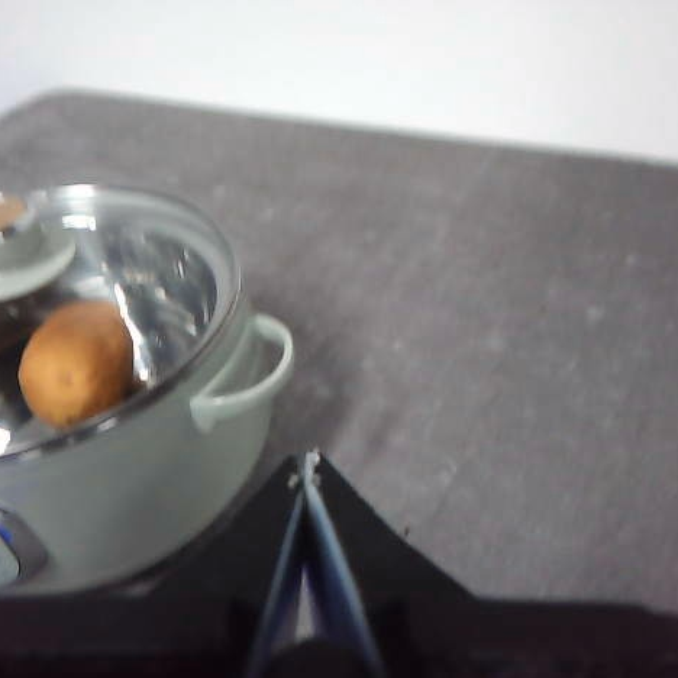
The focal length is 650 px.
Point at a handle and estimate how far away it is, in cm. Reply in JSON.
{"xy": [209, 409], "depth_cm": 32.7}
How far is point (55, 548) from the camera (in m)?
0.332
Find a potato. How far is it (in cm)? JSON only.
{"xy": [77, 362], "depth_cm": 37.6}
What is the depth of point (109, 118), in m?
0.918
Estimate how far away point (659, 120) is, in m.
0.675
